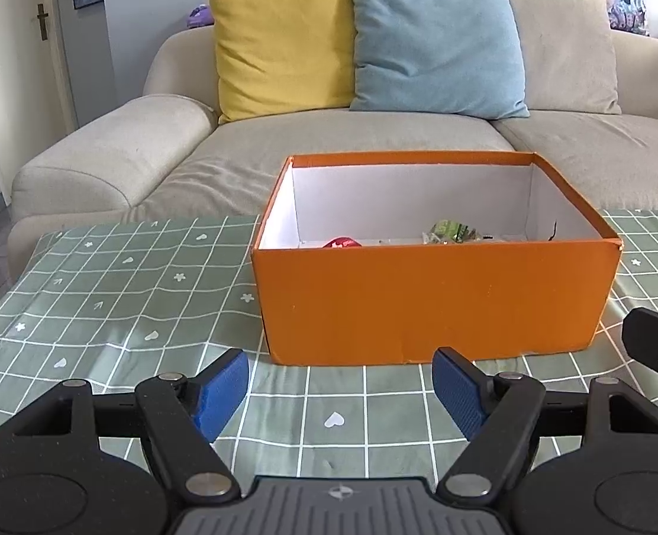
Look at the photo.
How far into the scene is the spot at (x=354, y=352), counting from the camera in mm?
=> 362 millimetres.
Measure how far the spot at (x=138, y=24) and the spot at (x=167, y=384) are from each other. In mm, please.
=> 1628 millimetres.
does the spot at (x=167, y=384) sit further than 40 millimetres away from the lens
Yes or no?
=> Yes.
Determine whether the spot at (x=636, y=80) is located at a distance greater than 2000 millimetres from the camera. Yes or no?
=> No.
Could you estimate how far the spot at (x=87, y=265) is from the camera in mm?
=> 544 millimetres.
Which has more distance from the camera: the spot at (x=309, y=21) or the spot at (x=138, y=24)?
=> The spot at (x=138, y=24).
